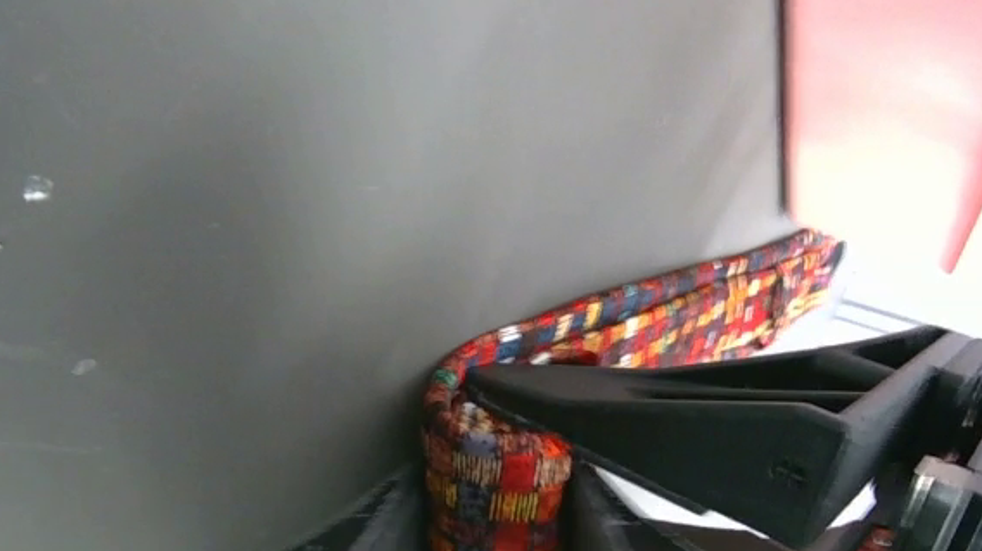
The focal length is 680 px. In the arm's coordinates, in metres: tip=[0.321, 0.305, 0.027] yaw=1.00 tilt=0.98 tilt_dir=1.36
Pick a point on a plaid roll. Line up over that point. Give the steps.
Plaid roll: at (497, 474)
Spot straight below the gripper: (442, 441)
Error right in the image ≈ -0.019 m (measured parallel to the ground, though from here the point appears right of the landing spot)
Error up in the image ≈ 0.019 m (measured parallel to the ground, though from here the point appears below the landing spot)
Image right, in the arm's axes = (cos(yaw), sin(yaw)) = (cos(1.00), sin(1.00)) = (0.540, 0.841)
Image up, in the arm's axes = (-sin(yaw), cos(yaw)) = (-0.841, 0.540)
Move = error right · image right + error up · image up = -0.019 · (0.540, 0.841) + 0.019 · (-0.841, 0.540) = (-0.026, -0.006) m
Goal = tip + move = (0.321, 0.305) + (-0.026, -0.006) = (0.295, 0.299) m
Length of the move = √((-0.026)² + (-0.006)²) = 0.027 m
Already lined up (within 0.02 m)? 0.027 ≥ 0.02, so no
